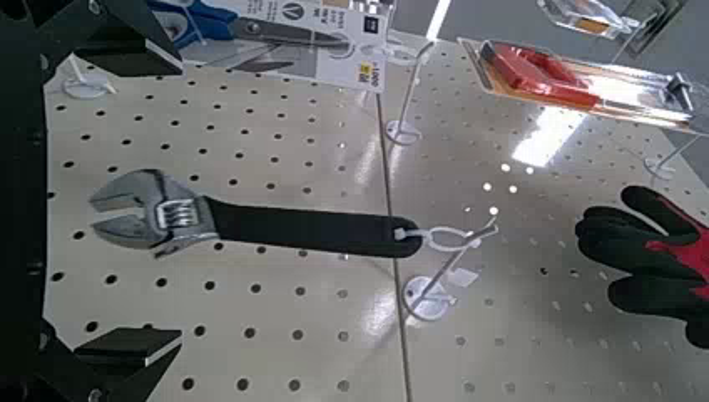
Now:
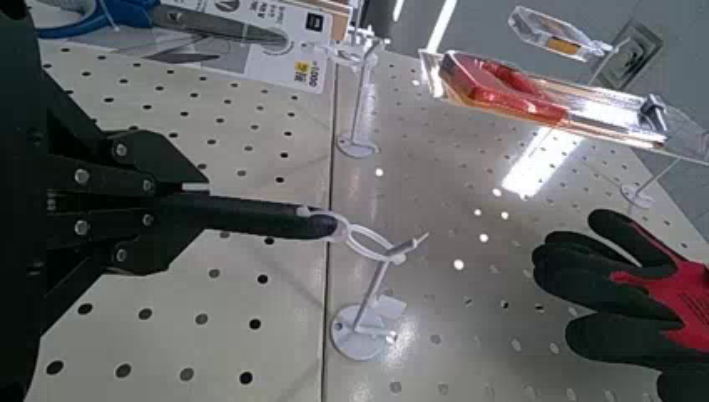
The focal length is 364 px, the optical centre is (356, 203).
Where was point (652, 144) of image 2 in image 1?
[678, 124]
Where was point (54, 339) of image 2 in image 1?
[192, 309]
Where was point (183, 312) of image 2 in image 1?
[284, 286]
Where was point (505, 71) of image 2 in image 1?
[541, 57]
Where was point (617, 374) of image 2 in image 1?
[643, 327]
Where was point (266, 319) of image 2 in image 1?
[350, 289]
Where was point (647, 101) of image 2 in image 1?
[674, 79]
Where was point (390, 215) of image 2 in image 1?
[439, 196]
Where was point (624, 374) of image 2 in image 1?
[648, 327]
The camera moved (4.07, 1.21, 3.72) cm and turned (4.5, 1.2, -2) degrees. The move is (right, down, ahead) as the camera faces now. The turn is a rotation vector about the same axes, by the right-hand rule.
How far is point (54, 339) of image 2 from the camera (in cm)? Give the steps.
Match in image 1: (192, 309)
Lens distortion: small
Corrected for the turn = (192, 309) rotated by (-4.5, -1.2, 2) degrees = (174, 336)
Shift in x = 174 - 54 = 120 px
Pixels from centre = 174 - 356 = -182 px
Depth = (focal length × move right - pixels from centre × move ahead) / shift = (364 × 4.07 - (-182) × 3.72) / 120 = (1481.48 - (-677.04)) / 120 = 2158.52 / 120 = 18.0 cm
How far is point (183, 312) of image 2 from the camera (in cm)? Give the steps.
Match in image 1: (284, 286)
Lens distortion: small
Corrected for the turn = (284, 286) rotated by (-4.5, -1.2, 2) degrees = (271, 314)
Shift in x = 271 - 183 = 88 px
Pixels from centre = 271 - 356 = -85 px
Depth = (focal length × move right - pixels from centre × move ahead) / shift = (364 × 4.07 - (-85) × 3.72) / 88 = (1481.48 - (-316.2)) / 88 = 1797.68 / 88 = 20.4 cm
